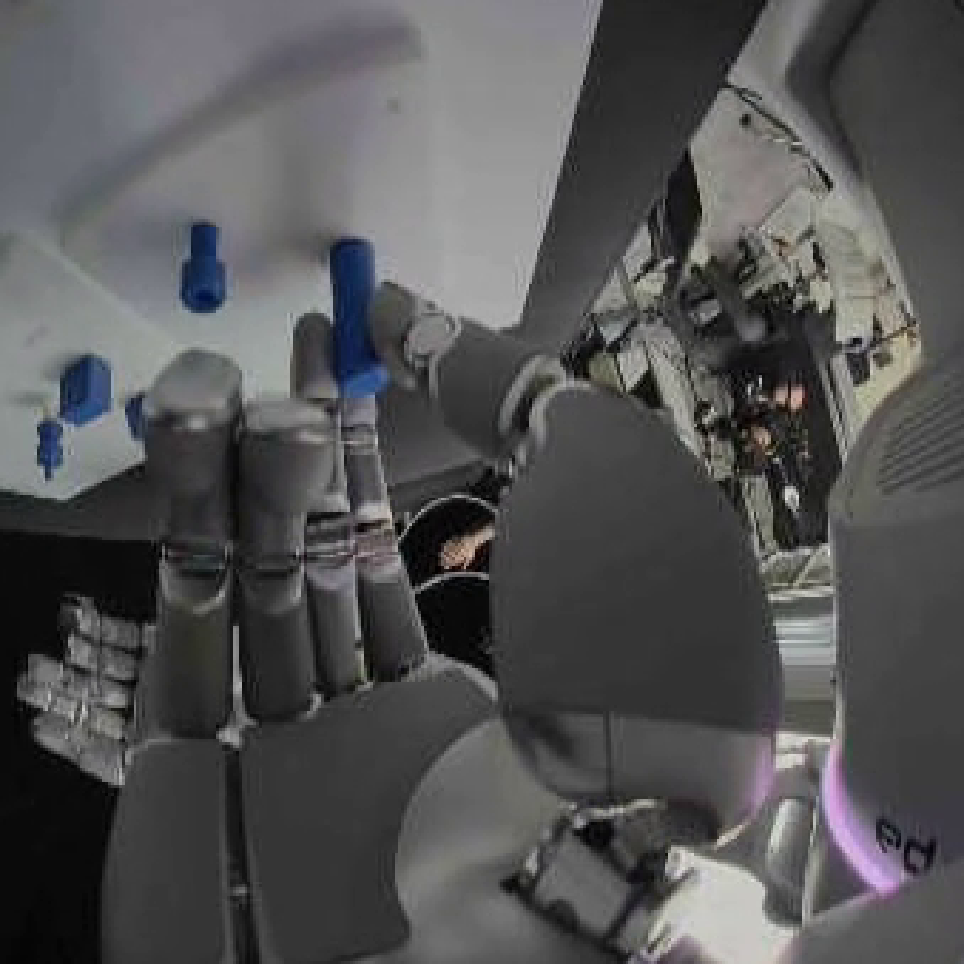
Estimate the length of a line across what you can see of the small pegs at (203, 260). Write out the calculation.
True span ≈ 2.1 cm
Opposite edges: (203, 223), (203, 314)
Apparent span = 314 − 223 = 91 px
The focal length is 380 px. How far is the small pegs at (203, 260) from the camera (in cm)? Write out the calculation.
Depth = focal length × true span / apparent span = 380 × 2.1 / 91 = 8.8 cm
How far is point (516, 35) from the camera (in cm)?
7.2
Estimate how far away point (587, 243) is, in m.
0.17
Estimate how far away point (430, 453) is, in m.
0.47
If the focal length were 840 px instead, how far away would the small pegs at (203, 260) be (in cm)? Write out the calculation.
Depth = focal length × true span / apparent span = 840 × 2.1 / 91 = 19.4 cm
